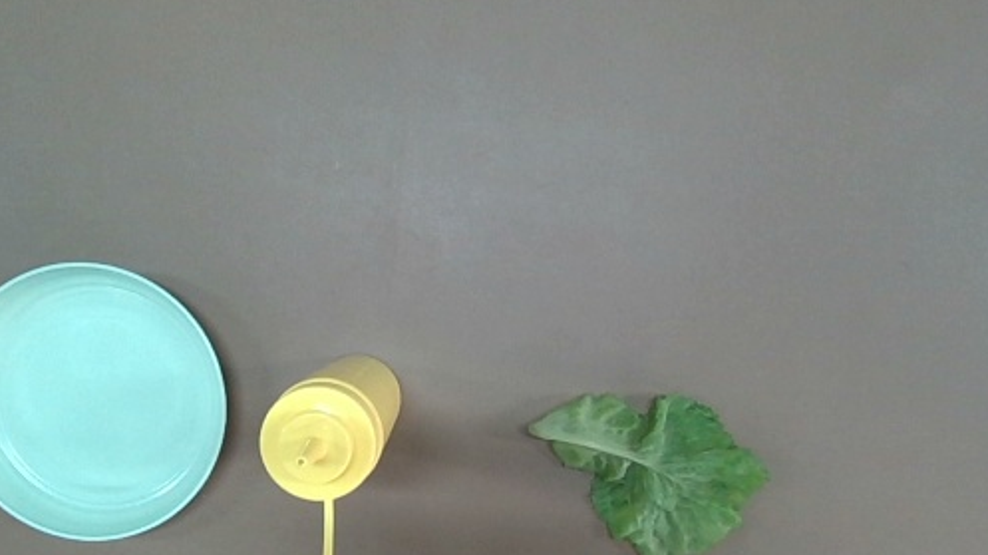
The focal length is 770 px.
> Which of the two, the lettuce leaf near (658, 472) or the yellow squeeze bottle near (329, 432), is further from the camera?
the lettuce leaf
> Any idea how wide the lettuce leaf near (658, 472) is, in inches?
~4.4 inches
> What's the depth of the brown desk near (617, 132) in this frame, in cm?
~54.2 centimetres
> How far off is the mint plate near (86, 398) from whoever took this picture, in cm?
~55.7 centimetres
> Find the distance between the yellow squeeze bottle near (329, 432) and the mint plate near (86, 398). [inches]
~10.2 inches
